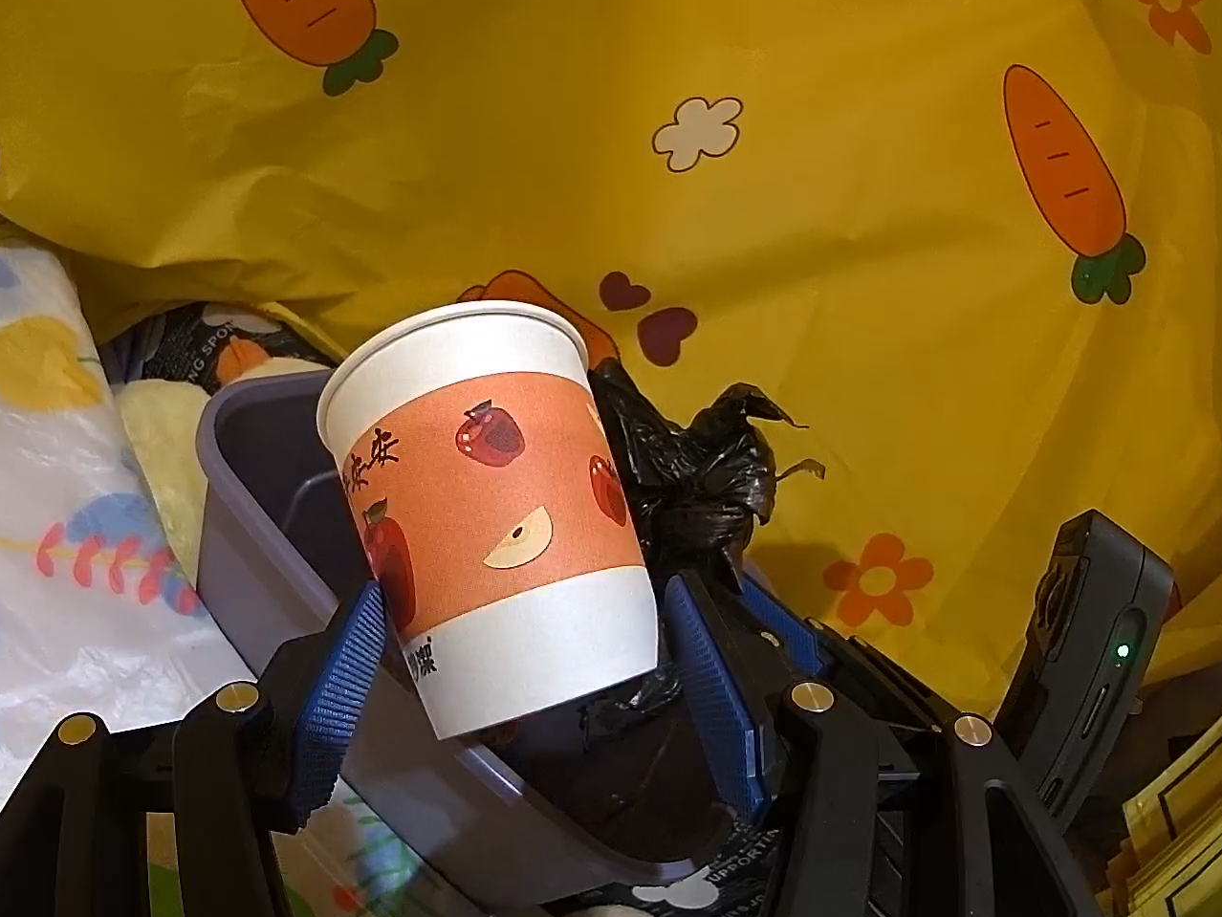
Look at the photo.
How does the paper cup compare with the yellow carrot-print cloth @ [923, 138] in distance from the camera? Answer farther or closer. closer
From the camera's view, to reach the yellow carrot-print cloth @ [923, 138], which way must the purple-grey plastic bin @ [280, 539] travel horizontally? right
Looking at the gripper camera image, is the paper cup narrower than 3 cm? no
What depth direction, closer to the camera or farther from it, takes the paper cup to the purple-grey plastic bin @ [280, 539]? farther
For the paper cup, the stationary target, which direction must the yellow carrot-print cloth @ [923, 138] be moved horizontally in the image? left
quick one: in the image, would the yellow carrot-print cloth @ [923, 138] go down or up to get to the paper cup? down
